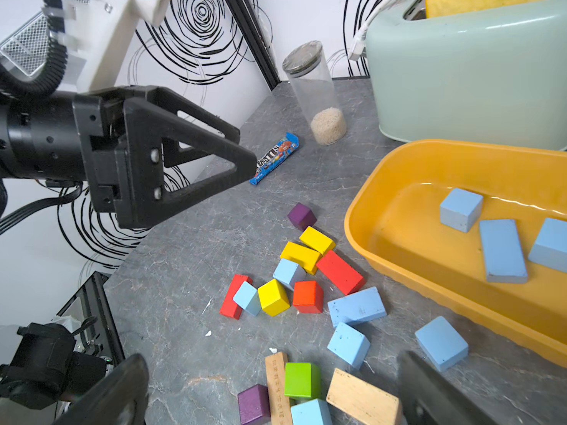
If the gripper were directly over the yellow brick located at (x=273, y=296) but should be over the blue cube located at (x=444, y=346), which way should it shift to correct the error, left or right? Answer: right
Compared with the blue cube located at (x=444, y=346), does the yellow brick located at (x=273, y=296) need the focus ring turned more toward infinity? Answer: yes
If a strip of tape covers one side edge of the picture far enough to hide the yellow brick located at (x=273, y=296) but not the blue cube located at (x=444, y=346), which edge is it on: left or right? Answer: left
